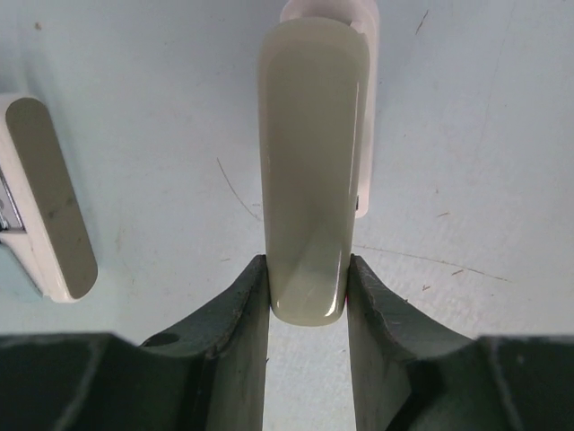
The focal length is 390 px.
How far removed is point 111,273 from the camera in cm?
22.9

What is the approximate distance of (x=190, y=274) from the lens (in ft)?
0.733

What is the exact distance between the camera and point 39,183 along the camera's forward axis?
181 mm

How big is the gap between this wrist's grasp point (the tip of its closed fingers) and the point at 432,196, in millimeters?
78

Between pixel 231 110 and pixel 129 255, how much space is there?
0.104 m

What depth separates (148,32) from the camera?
16.7cm

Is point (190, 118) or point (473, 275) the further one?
point (473, 275)

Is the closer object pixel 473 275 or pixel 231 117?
pixel 231 117

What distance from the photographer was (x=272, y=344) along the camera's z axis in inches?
9.54

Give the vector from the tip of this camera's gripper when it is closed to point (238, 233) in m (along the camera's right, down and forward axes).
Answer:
(-0.034, -0.008, 0.059)

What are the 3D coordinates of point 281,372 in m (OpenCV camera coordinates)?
(-0.003, 0.103, 0.254)

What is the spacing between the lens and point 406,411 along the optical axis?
0.063 m

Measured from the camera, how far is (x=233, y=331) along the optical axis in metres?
0.087

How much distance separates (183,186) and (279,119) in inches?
4.44

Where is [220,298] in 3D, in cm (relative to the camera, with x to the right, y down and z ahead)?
(-1.7, 2.1, 10.1)

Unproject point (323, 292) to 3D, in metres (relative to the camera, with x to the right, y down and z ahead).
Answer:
(0.012, 0.026, 0.129)

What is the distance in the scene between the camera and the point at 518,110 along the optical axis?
0.163 meters

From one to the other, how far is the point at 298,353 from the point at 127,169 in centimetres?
14.8

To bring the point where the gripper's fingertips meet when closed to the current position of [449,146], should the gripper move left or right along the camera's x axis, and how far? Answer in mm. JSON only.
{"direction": "right", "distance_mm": 67}

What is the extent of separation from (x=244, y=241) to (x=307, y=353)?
0.290ft

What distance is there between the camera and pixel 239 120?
18.0 centimetres

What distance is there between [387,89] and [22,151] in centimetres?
15.9

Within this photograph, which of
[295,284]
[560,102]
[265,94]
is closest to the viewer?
[265,94]

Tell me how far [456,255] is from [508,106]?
0.259ft

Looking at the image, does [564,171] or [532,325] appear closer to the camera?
[564,171]

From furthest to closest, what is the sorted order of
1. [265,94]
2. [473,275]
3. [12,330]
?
[12,330] > [473,275] > [265,94]

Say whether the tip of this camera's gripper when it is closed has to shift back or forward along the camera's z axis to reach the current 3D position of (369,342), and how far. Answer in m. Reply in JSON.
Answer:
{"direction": "back", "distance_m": 0.050}
